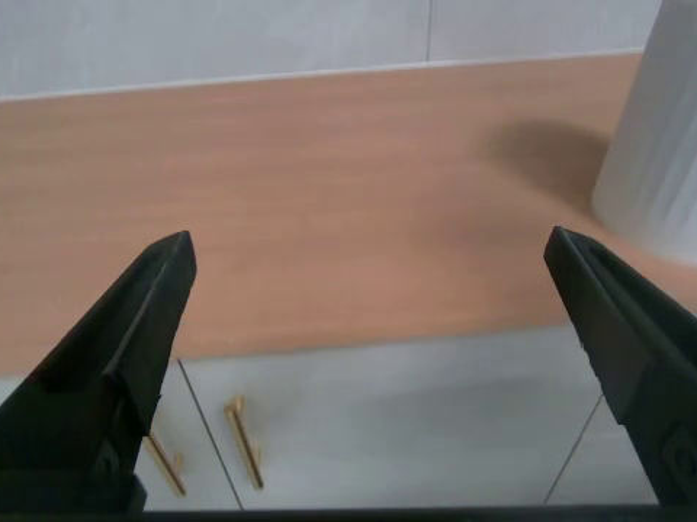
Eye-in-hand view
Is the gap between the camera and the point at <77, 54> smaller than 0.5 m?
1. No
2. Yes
1
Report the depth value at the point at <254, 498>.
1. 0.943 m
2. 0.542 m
2
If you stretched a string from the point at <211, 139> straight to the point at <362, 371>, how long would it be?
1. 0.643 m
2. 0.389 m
2
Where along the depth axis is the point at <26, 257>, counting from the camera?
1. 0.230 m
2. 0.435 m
2
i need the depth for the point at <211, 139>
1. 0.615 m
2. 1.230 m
1
